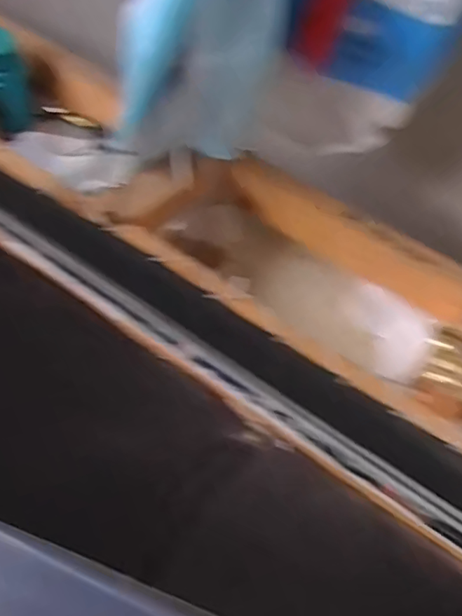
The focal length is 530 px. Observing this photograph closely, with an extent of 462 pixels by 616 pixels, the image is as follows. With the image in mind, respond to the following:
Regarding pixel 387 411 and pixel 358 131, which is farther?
pixel 358 131

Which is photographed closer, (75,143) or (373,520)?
(373,520)

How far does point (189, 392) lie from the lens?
425 millimetres

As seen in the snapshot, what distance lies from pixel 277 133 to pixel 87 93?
0.186 meters

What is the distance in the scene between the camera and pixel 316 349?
1.195 ft

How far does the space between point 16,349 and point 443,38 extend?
41.4cm

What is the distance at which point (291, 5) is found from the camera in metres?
0.354

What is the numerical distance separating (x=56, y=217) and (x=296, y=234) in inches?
8.33

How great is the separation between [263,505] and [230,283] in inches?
6.37

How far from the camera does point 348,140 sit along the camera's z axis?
0.452 metres

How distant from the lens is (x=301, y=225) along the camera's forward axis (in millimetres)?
488

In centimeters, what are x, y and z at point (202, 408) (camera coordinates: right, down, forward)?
(-2.2, 7.9, 42.0)

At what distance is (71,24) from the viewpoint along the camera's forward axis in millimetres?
551

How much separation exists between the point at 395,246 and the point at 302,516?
22.6 centimetres

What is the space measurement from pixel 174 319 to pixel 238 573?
0.609 feet

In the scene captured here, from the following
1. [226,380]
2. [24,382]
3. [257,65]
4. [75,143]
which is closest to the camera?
[257,65]

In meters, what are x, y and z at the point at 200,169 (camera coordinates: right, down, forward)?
(-0.025, -0.114, 0.436)

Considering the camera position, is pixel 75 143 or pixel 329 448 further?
pixel 75 143

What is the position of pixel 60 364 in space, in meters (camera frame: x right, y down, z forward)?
(-0.148, 0.049, 0.460)

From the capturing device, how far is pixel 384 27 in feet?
1.240

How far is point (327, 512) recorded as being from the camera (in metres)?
0.385

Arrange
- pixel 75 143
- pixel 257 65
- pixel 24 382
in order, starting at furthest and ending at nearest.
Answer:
pixel 75 143 > pixel 24 382 > pixel 257 65

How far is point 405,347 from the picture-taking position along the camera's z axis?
46.2 centimetres
